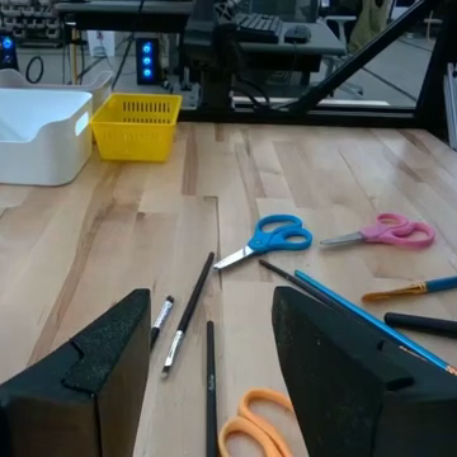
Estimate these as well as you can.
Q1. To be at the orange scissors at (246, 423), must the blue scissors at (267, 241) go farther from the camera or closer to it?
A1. Closer

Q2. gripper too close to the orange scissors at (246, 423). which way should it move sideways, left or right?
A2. Left

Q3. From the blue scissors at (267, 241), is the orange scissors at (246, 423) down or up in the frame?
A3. Down

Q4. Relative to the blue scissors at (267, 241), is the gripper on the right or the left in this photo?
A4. Left

